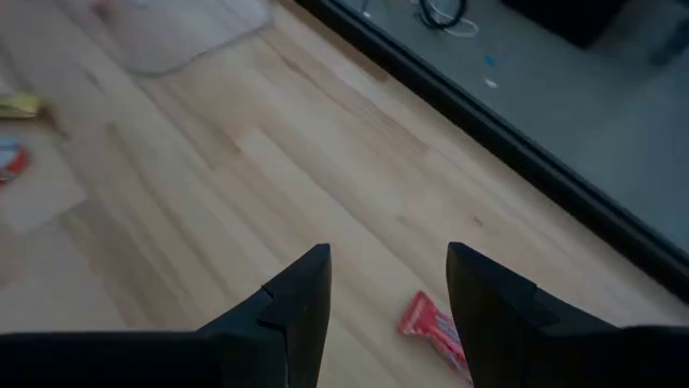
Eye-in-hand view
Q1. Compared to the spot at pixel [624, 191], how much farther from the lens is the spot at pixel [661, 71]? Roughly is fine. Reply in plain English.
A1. Around 0.5m, I think.

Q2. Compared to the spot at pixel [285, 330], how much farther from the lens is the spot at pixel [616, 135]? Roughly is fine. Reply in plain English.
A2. Around 1.6m, I think.

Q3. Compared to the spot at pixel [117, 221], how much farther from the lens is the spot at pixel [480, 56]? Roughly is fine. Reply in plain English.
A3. Around 1.6m, I think.

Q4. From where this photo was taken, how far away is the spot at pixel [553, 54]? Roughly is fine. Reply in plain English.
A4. The camera is 1.9m from the spot at pixel [553, 54].

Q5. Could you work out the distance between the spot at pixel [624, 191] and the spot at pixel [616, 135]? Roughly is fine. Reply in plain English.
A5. It's about 0.3m.

